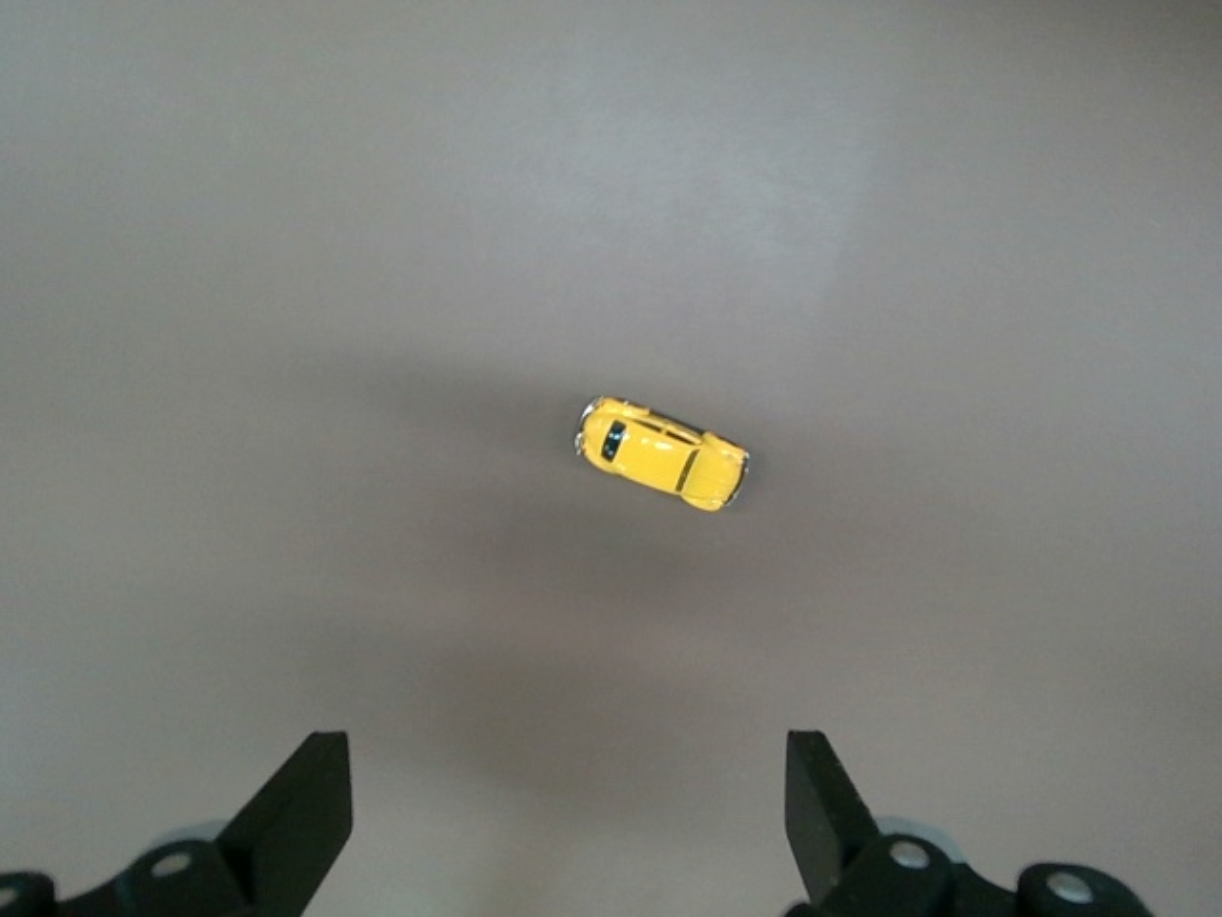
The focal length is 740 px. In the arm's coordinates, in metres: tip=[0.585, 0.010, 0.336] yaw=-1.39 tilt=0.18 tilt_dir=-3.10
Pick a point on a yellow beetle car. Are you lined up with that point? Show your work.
Yellow beetle car: pixel (631, 440)
Going straight down, the gripper lands at: (612, 434)
Gap right in the picture ≈ 0.012 m
Gap up in the picture ≈ -0.003 m
Picture right, in the arm's axes = (cos(yaw), sin(yaw)) = (cos(-1.39), sin(-1.39)) = (0.180, -0.984)
Picture up, in the arm's axes = (-sin(yaw), cos(yaw)) = (0.984, 0.180)
Move = gap right · picture right + gap up · picture up = 0.012 · (0.180, -0.984) + (-0.003) · (0.984, 0.180) = (-0.001, -0.012) m
Goal = tip + move = (0.585, 0.010) + (-0.001, -0.012) = (0.584, -0.002) m
Length of the move = √((-0.001)² + (-0.012)²) = 0.012 m
Lined up (within 0.02 m)? 0.012 < 0.02, so yes
